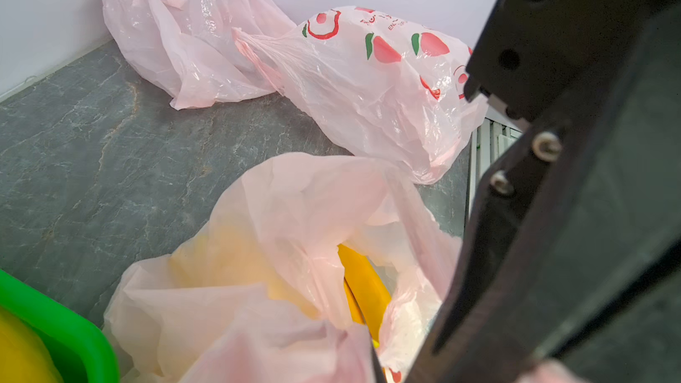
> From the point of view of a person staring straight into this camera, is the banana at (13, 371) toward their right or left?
right
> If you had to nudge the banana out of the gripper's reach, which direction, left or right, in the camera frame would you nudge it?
left
